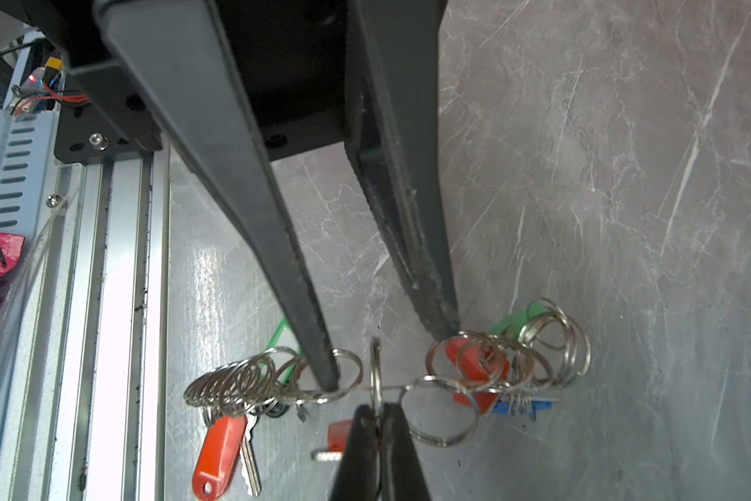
1. to point at the orange-tagged key at (212, 477) how must the gripper move in left right and up down
Report lengths in cm.
9.4 centimeters to the left; 13.6 centimeters down.
2. Compute the distance along the gripper's forward axis from the finger tips to the orange-tagged key at (212, 477). Report lengths in cm.
6.4 centimeters.
